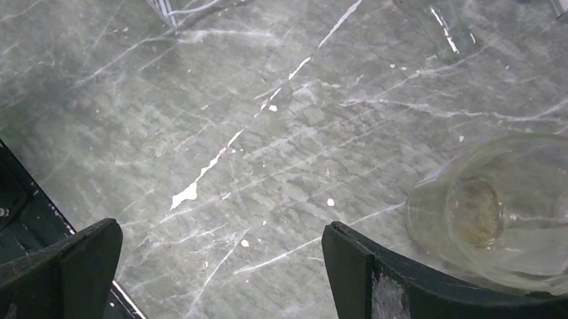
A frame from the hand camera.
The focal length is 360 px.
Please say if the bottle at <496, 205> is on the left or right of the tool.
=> right
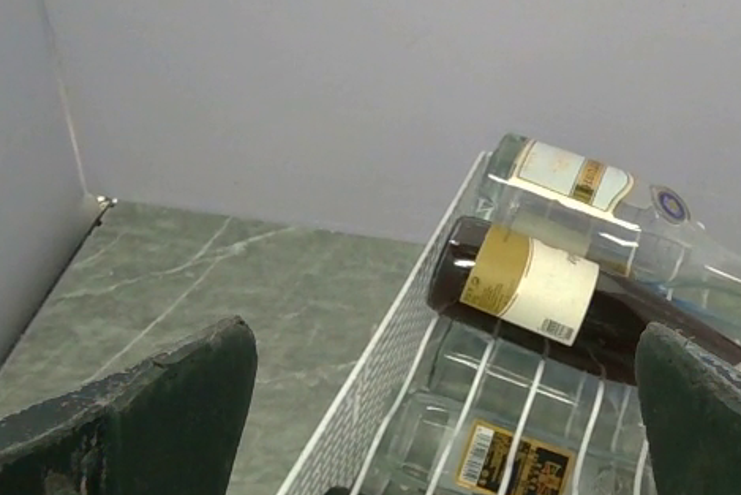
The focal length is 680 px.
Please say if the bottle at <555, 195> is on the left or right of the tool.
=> right
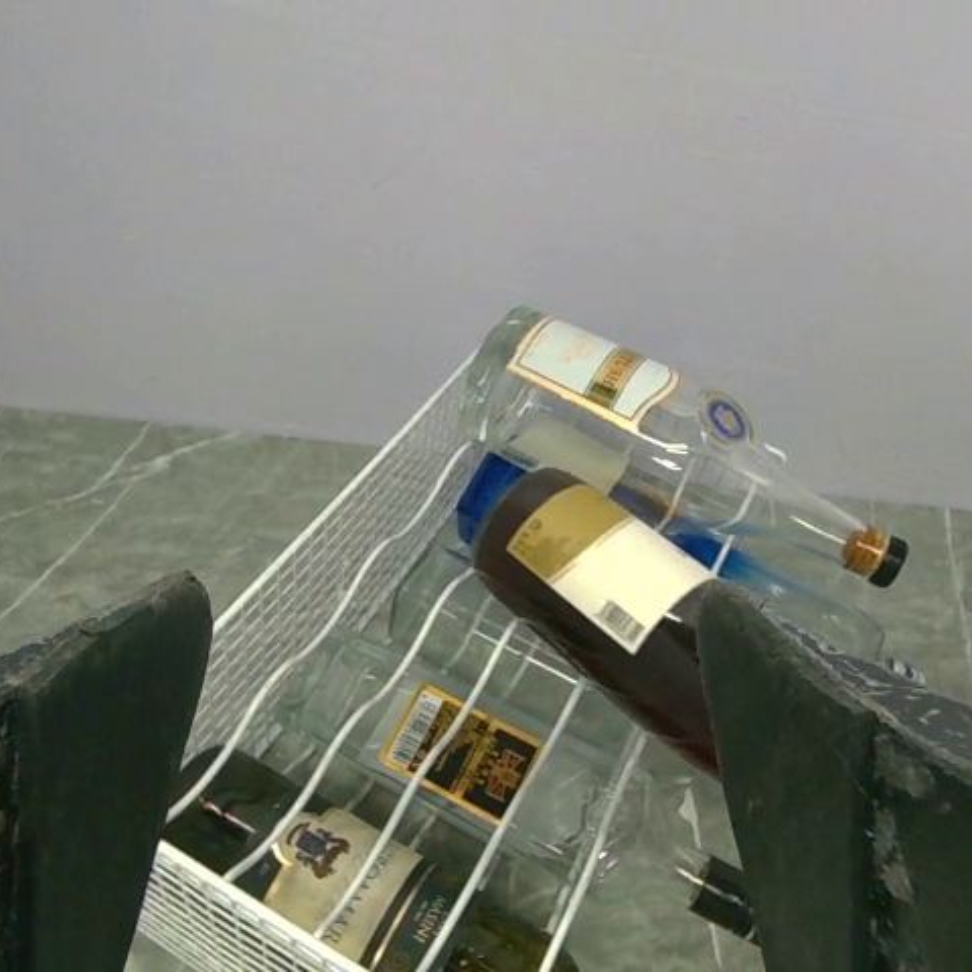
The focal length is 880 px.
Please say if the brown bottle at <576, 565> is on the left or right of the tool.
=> right
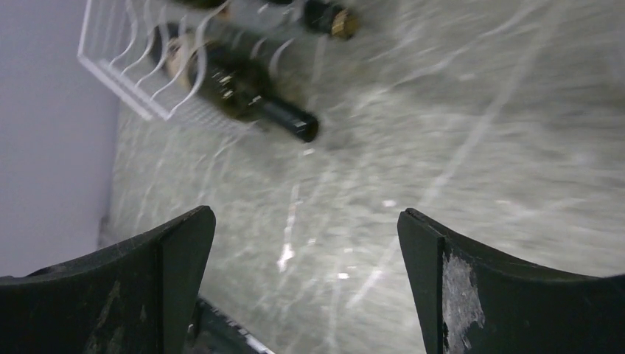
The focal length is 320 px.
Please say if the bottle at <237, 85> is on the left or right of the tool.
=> left
